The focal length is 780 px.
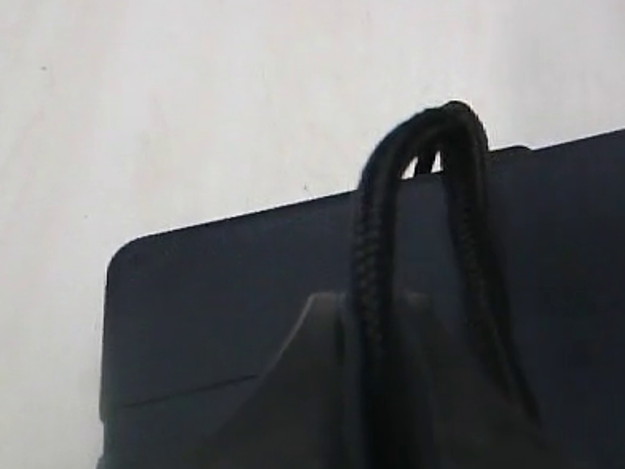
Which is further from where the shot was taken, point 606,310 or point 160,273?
point 160,273

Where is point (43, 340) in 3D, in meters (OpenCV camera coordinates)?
(-0.111, 0.044, 0.345)

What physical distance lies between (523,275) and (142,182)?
21.2 cm

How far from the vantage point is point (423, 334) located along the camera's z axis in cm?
10.0

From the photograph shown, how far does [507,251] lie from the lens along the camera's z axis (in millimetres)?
240

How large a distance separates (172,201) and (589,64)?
0.678ft

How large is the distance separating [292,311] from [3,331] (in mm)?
165

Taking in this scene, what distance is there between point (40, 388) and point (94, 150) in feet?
0.41

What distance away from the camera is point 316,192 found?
1.166ft

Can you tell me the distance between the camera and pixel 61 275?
14.28 inches

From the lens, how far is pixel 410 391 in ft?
0.28

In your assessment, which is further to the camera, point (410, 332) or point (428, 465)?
point (410, 332)

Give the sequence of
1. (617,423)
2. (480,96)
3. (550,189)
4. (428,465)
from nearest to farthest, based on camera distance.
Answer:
(428,465), (617,423), (550,189), (480,96)

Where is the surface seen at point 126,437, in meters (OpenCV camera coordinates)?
(-0.052, 0.058, 0.236)

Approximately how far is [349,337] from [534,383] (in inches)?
5.18

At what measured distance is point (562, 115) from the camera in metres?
0.35

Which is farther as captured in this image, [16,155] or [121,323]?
[16,155]

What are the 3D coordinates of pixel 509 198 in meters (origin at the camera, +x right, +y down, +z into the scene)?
(0.064, -0.011, 0.250)

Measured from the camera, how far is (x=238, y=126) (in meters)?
0.39

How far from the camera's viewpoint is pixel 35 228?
1.256 ft

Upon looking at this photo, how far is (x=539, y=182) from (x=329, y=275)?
0.07 m

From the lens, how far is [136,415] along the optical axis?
0.24 metres

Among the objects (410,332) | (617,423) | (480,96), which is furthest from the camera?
(480,96)
